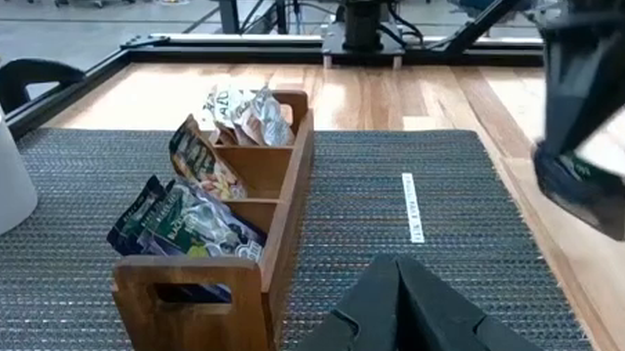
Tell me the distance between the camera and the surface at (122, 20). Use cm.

343.2

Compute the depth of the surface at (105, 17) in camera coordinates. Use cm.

349.2

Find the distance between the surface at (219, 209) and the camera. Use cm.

29.2

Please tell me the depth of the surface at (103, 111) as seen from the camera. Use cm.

58.0

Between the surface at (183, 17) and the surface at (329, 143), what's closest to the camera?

surface at (329, 143)

